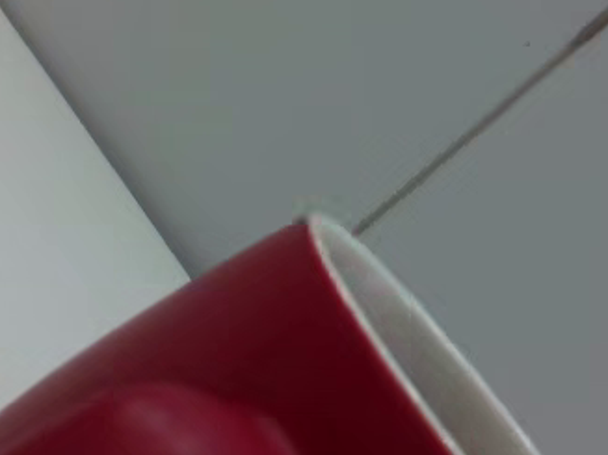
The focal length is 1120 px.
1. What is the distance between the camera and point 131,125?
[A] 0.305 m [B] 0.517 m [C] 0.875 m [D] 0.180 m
B
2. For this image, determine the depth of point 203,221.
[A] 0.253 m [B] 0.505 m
B
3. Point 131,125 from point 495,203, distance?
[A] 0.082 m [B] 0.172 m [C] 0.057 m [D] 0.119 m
B
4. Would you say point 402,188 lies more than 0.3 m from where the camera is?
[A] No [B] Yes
B
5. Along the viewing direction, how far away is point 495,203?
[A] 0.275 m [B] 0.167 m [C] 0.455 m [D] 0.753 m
C
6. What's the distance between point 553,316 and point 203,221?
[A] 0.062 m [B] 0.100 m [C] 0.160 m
C
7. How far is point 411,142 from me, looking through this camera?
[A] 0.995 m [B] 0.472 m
B
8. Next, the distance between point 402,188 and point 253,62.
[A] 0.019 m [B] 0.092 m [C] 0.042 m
B
